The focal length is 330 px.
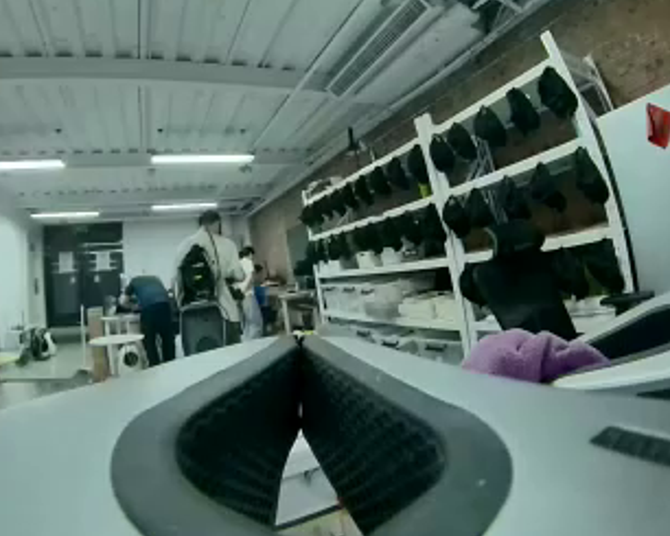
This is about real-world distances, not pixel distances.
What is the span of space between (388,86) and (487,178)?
1.506 meters

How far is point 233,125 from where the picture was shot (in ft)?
11.987

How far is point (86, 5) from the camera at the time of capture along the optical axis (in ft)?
4.354

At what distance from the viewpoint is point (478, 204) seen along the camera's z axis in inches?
74.57

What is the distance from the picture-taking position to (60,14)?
51.55 inches

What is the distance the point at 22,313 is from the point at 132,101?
426.0 centimetres

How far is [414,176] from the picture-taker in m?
2.276

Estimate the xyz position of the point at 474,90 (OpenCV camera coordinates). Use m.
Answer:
(1.218, -1.425, 2.442)

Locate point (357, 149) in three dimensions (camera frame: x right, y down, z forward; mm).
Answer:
(249, -1176, 3193)

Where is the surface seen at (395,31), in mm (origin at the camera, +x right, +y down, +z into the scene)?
(488, -1678, 1997)

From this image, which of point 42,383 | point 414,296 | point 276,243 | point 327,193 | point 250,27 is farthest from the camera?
point 276,243

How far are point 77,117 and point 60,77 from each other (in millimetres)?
1137

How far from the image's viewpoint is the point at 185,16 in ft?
5.603

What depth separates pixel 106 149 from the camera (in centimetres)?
351.3

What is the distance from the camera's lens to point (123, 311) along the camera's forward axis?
405.5cm

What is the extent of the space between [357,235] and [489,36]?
200.0 centimetres

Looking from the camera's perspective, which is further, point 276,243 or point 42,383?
point 276,243

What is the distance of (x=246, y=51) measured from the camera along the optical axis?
7.459 ft

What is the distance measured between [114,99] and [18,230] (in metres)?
3.644

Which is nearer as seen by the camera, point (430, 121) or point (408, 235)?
point (430, 121)

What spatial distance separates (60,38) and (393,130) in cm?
321.9

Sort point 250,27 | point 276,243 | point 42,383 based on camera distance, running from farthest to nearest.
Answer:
point 276,243, point 250,27, point 42,383

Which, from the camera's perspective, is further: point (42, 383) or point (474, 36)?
point (474, 36)
